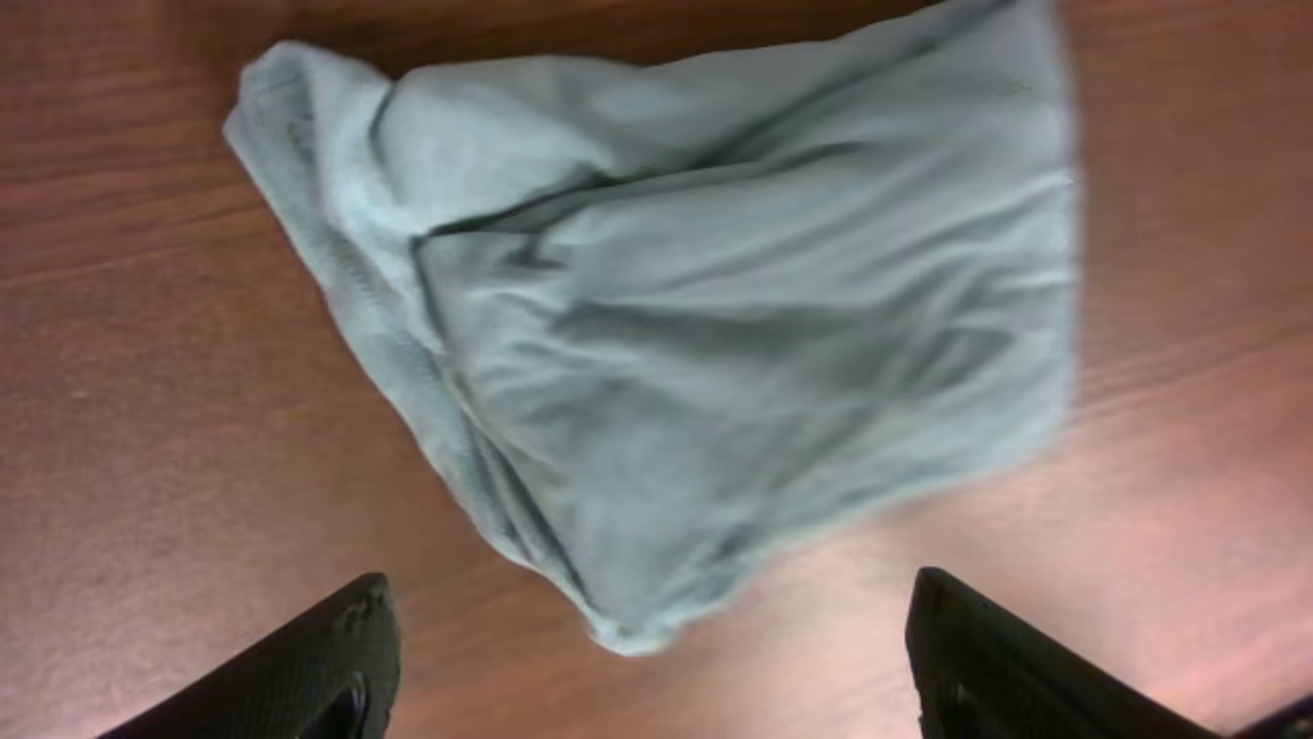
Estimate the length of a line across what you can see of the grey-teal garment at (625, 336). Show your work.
Physical size ≈ 23.6 cm
Edges: (355, 353), (1074, 309)
Size in the image = sqrt((1074 - 355)^2 + (353 - 309)^2) = 720 px
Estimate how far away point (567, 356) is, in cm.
18.6
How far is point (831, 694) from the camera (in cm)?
32.1
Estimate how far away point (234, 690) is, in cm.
6.2
